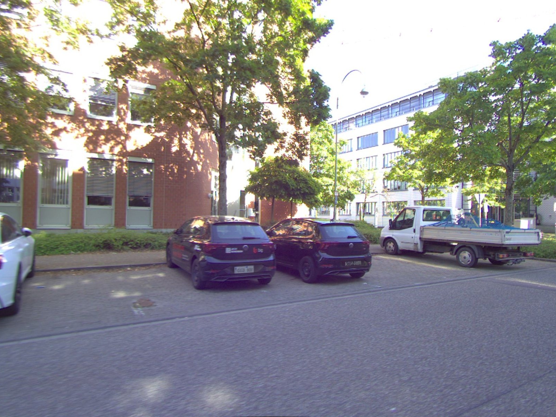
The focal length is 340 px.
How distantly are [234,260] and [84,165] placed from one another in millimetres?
12198

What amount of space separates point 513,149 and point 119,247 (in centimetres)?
1985

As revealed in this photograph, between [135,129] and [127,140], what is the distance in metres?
0.64

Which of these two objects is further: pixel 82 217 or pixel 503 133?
pixel 503 133

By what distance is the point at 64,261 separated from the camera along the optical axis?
8.70 meters

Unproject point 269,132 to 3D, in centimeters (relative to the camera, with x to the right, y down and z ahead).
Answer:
(-28, -234, 1104)

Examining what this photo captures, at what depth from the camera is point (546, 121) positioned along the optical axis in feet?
52.5

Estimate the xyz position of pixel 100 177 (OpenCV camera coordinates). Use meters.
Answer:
(-8.26, -1.40, 15.79)

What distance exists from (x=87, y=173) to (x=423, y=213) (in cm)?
1447

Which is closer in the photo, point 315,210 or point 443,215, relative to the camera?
point 443,215

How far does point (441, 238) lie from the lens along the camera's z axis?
11.7 metres

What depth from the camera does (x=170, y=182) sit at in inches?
682

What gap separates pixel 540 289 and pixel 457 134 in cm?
954

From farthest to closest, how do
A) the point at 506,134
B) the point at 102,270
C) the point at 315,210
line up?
the point at 315,210 → the point at 506,134 → the point at 102,270

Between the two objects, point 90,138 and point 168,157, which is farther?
point 168,157

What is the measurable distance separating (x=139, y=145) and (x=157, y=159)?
1.01 m

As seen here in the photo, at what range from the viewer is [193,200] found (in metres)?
18.1

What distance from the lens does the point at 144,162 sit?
16.8m

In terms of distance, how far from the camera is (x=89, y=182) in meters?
15.6

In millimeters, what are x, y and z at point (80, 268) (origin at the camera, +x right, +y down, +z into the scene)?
(-4837, 1408, 8305)

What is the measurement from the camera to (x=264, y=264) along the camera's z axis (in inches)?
281

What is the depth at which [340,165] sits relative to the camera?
103 ft

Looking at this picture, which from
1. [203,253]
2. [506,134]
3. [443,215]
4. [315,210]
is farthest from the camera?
[315,210]
